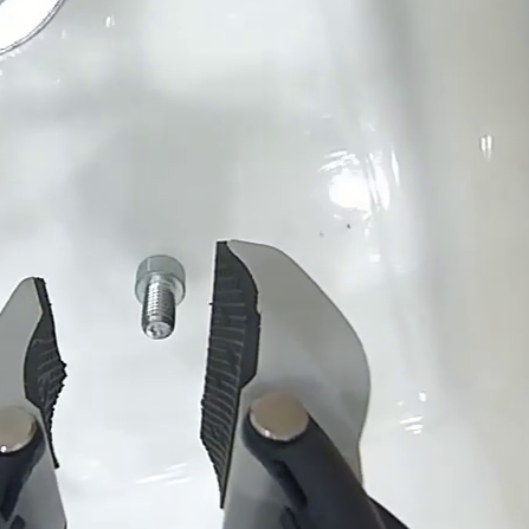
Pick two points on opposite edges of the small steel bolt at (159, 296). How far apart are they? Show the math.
Real span ≈ 2.1 cm
Edge pixels: (159, 255), (159, 339)
Span in the image = 339 - 255 = 84 px
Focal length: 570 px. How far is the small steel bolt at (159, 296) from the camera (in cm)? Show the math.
Depth = focal length * real span / span in the image = 570 * 2.1 / 84 = 14.2 cm
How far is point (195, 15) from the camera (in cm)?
10.6
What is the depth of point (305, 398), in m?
0.093
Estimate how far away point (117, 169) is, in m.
0.127
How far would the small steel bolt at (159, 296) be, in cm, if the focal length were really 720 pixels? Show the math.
Depth = focal length * real span / span in the image = 720 * 2.1 / 84 = 18.0 cm
